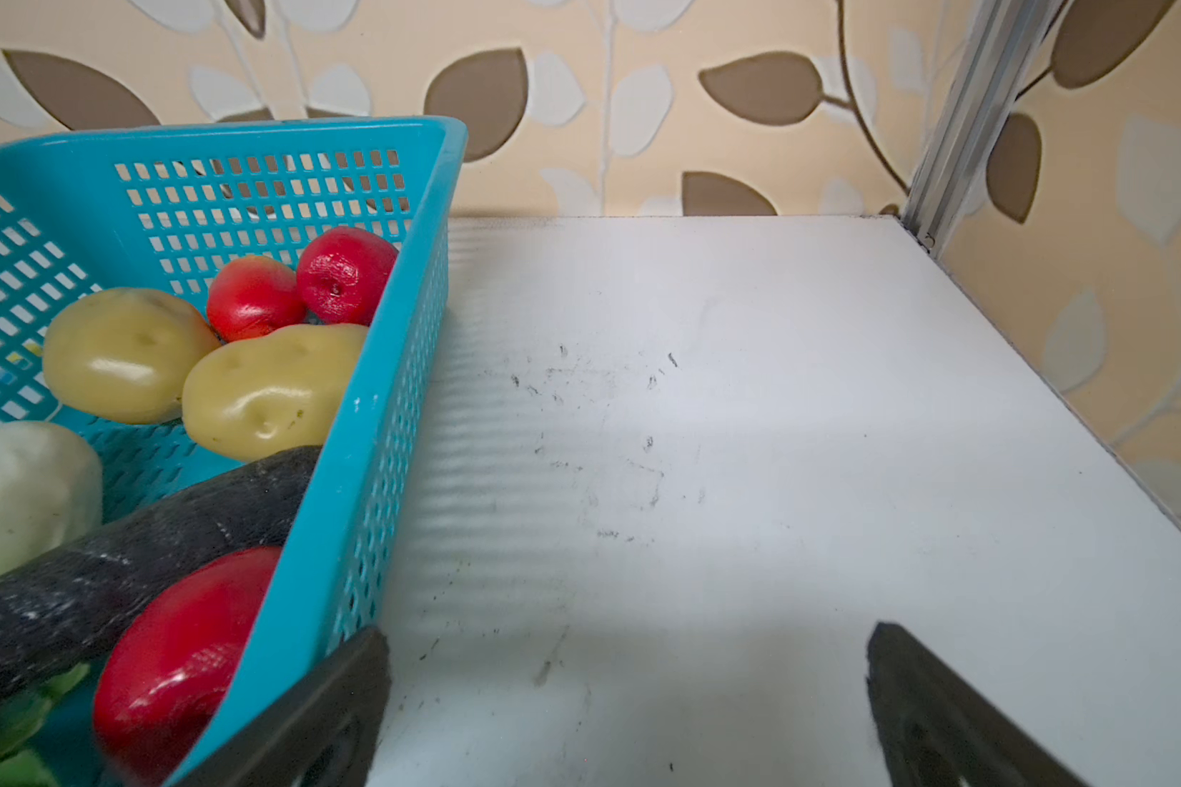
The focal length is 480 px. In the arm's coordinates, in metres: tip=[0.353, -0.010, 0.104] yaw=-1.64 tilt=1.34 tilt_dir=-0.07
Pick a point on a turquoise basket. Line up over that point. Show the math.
Turquoise basket: pixel (61, 217)
Spot straight below the gripper: (618, 786)
Offset right in the image ≈ -0.329 m
Offset up in the image ≈ 0.235 m
Image right, in the arm's axes = (cos(yaw), sin(yaw)) = (cos(-1.64), sin(-1.64)) = (-0.069, -0.998)
Image up, in the arm's axes = (-sin(yaw), cos(yaw)) = (0.998, -0.069)
Move = offset right · image right + offset up · image up = -0.329 · (-0.069, -0.998) + 0.235 · (0.998, -0.069) = (0.257, 0.312) m
Goal = tip + move = (0.353, -0.010) + (0.257, 0.312) = (0.610, 0.302) m
Length of the move = √(0.257² + 0.312²) = 0.404 m
Already lined up (within 0.02 m)? 0.404 ≥ 0.02, so no
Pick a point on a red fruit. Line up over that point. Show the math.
Red fruit: pixel (175, 657)
Spot straight below the gripper: (618, 786)
Offset right in the image ≈ -0.115 m
Offset up in the image ≈ 0.013 m
Image right, in the arm's axes = (cos(yaw), sin(yaw)) = (cos(-1.64), sin(-1.64)) = (-0.069, -0.998)
Image up, in the arm's axes = (-sin(yaw), cos(yaw)) = (0.998, -0.069)
Move = offset right · image right + offset up · image up = -0.115 · (-0.069, -0.998) + 0.013 · (0.998, -0.069) = (0.021, 0.114) m
Goal = tip + move = (0.353, -0.010) + (0.021, 0.114) = (0.374, 0.104) m
Length of the move = √(0.021² + 0.114²) = 0.116 m
Already lined up (within 0.02 m)? 0.116 ≥ 0.02, so no
